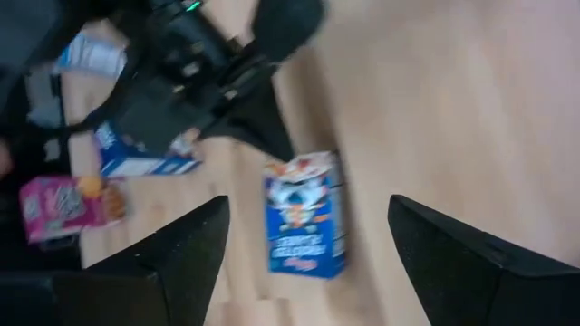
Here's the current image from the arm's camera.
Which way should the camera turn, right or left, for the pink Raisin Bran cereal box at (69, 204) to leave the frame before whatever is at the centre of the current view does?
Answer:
right
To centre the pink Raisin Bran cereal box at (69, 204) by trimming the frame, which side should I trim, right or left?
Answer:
right
